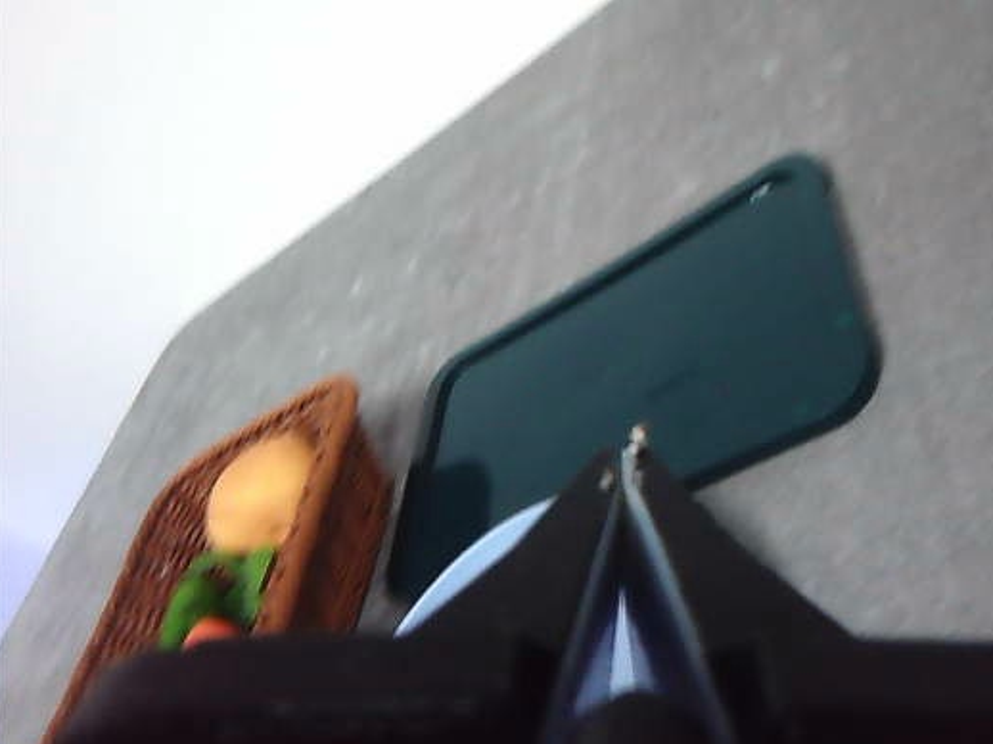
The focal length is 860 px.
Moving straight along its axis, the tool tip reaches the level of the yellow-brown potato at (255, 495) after 10.6 in.
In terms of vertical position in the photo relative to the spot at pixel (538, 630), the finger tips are further up.
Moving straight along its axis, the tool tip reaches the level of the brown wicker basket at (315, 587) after 8.7 in.
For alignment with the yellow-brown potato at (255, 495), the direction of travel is left.
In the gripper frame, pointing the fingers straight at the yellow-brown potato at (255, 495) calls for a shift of 7.3 in to the left and 7.0 in down.
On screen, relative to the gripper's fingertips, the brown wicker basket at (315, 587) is lower.
